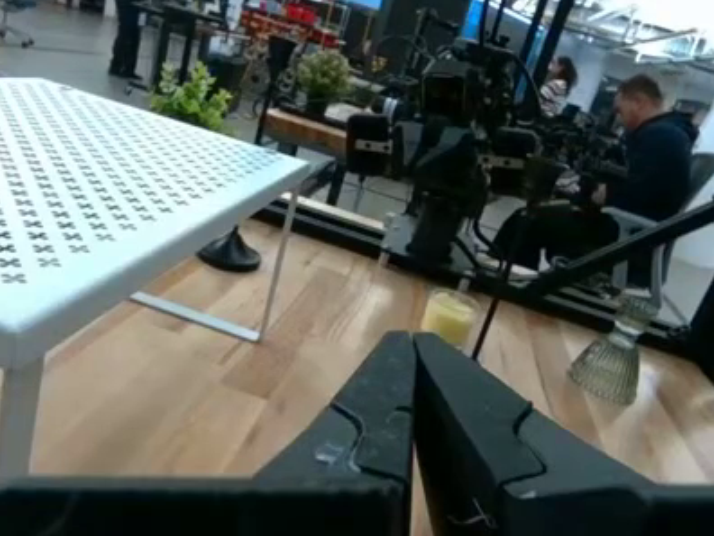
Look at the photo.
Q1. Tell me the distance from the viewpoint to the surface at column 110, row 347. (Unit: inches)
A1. The camera is 17 in from the surface at column 110, row 347.

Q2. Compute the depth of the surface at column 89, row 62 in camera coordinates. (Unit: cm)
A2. Depth: 345 cm.

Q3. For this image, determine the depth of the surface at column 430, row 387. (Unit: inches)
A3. 3 in from the camera.

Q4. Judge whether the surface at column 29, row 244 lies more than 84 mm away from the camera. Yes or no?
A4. Yes

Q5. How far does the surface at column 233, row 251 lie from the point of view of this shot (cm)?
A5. Approximately 63 cm.

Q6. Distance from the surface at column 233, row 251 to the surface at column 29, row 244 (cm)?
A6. I get 43 cm.

